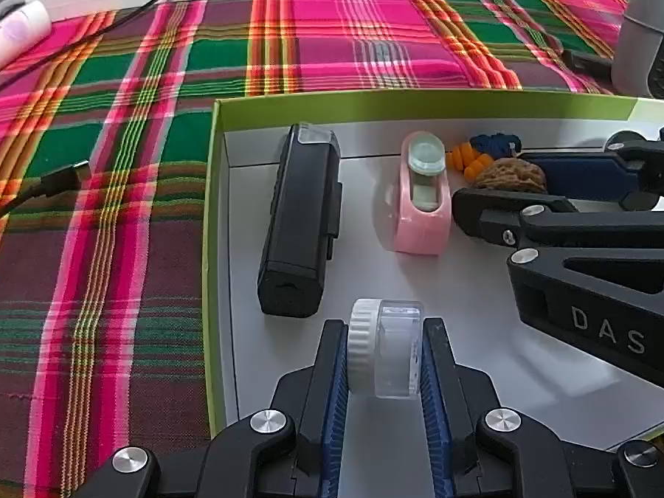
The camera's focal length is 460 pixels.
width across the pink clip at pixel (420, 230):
18 mm
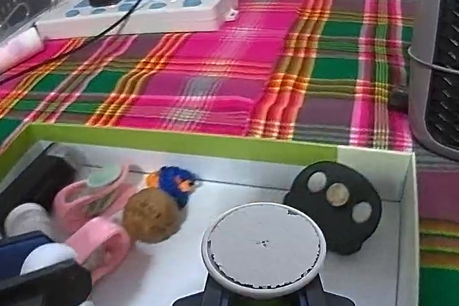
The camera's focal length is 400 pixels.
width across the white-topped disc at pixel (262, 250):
33 mm
